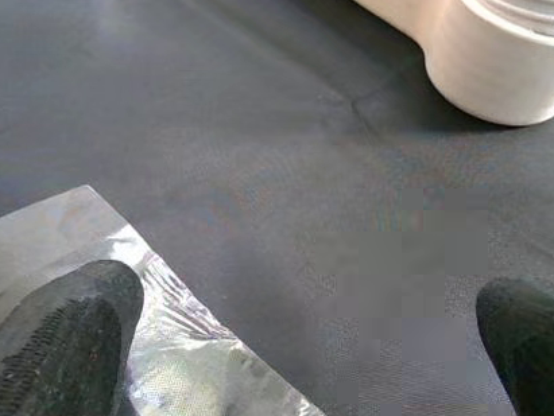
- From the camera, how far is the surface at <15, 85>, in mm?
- It's roughly 195 millimetres from the lens.
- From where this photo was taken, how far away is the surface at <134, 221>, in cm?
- Maybe 16.2 centimetres.
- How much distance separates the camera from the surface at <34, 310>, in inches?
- Around 3.0 inches.
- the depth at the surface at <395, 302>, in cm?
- That's 15.5 centimetres.
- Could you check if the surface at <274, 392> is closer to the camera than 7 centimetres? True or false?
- False.
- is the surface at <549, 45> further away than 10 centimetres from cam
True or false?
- True.
